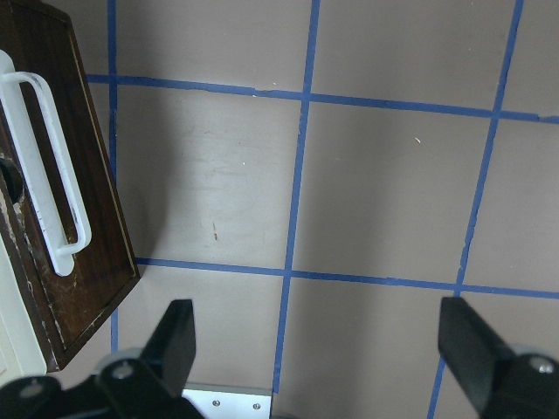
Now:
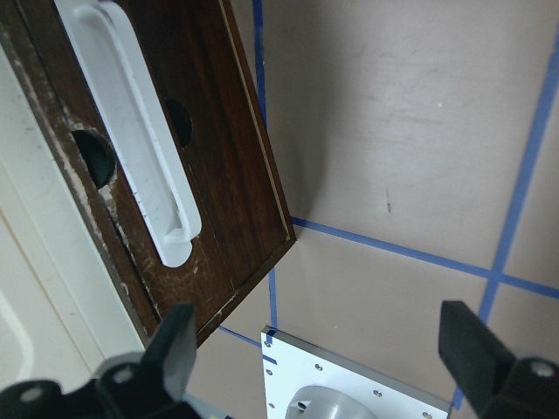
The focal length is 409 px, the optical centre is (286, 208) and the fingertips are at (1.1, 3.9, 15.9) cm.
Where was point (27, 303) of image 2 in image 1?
out of view
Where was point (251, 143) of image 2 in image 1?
[106, 193]
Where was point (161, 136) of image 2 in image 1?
[68, 166]
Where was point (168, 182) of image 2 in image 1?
[70, 200]
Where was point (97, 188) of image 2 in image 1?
[12, 203]
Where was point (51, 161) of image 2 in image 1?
out of view
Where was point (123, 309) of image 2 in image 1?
[26, 306]
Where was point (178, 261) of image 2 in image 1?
[66, 271]
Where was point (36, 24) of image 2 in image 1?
out of view
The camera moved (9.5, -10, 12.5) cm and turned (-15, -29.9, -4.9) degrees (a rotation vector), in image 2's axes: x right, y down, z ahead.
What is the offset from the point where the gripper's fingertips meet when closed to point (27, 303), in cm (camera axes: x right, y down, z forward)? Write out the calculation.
In image 1: out of view, so can't triangulate
Depth by eye ≈ 23.3 cm
Right of the camera = (x - centre x) · depth / focal length = (27 - 286) · 23.3 / 409 = -14.8 cm
Down from the camera = (y - centre y) · depth / focal length = (303 - 208) · 23.3 / 409 = 5.4 cm
Offset = (right, down, depth) - fingertips = (-14.8, 5.4, 23.3) - (1.1, 3.9, 15.9) = (-15.9, 1.5, 7.4) cm
Between the fingers? no
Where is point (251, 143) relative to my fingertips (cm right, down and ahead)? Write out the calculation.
In image 1: (106, 193)
Lens distortion: small
Without the rotation = (106, 193) rotated by (15, 29.9, 4.9) degrees = (335, 80)
Parallax in x = 335 - 251 = 84 px
Pixels from centre = 335 - 286 = 49 px
Depth = (focal length · move right - pixels from centre · move ahead) / parallax = (409 · 9.5 - 49 · 12.5) / 84 = (3885.5 - 612.5) / 84 = 3273 / 84 = 39.0 cm
Right of the camera = (x - centre x) · depth / focal length = (251 - 286) · 39.0 / 409 = -3.3 cm
Down from the camera = (y - centre y) · depth / focal length = (143 - 208) · 39.0 / 409 = -6.2 cm
Offset = (right, down, depth) - fingertips = (-3.3, -6.2, 39.0) - (1.1, 3.9, 15.9) = (-4.4, -10.1, 23.1) cm
Between the fingers? no
